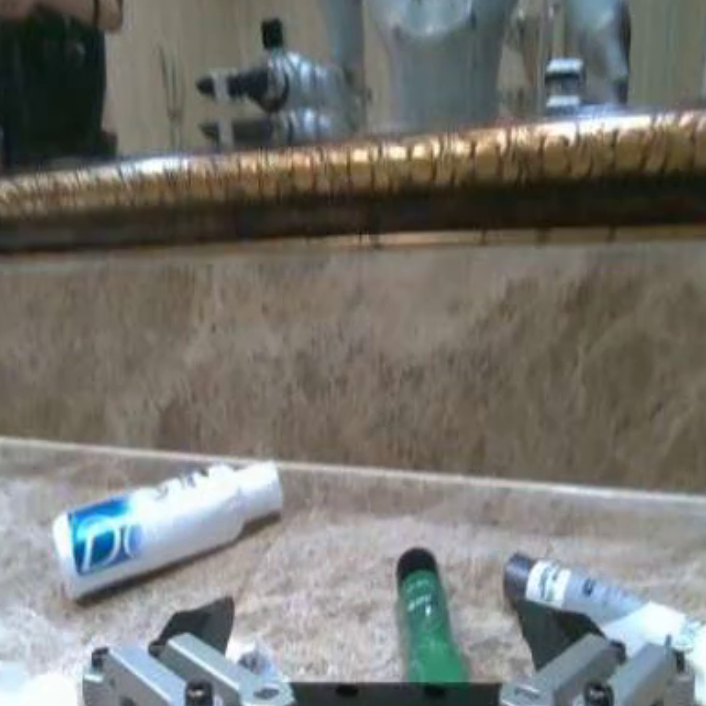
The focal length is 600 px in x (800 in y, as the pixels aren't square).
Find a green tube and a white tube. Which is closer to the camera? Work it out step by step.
Green tube: at (424, 626), depth ≈ 27.8 cm
White tube: at (114, 540), depth ≈ 35.2 cm
Compare the depths: 27.8 < 35.2
Answer: green tube
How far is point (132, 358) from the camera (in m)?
0.481
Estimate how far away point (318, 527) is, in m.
0.394
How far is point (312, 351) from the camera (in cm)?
42.8
